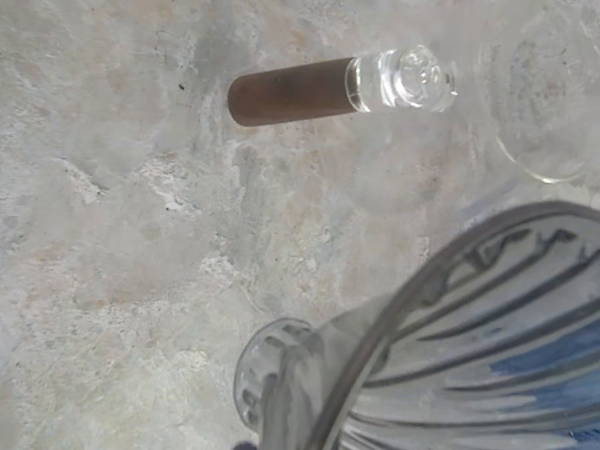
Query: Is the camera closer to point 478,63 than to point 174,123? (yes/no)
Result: no
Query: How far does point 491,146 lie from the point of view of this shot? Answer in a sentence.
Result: Point 491,146 is at a depth of 360 mm.
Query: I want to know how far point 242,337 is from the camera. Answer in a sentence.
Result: The estimated depth of point 242,337 from the camera is 281 mm.
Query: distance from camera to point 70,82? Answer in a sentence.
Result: Looking through the camera, point 70,82 is about 243 mm away.
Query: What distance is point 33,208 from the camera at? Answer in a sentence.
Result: The camera sees point 33,208 at a depth of 237 mm.
